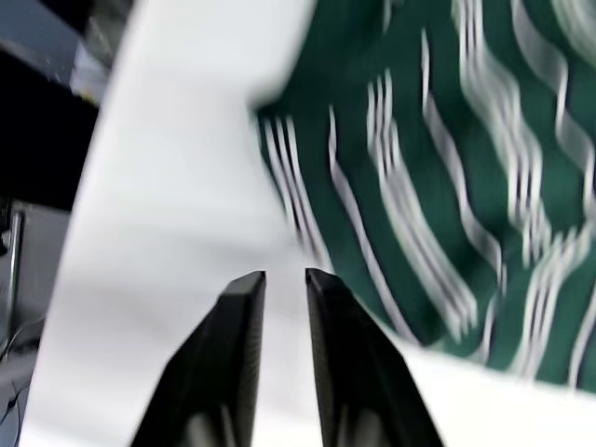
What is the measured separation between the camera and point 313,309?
0.08 meters

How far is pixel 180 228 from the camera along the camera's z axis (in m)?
0.13

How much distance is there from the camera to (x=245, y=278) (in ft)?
0.28

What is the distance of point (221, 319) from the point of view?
0.07m

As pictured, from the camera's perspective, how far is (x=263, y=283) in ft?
0.29

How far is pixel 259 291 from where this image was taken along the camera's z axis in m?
0.08

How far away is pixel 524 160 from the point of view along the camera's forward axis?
0.11 meters

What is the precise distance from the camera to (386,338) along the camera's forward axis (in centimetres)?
6.5

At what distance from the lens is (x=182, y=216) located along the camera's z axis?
127 millimetres
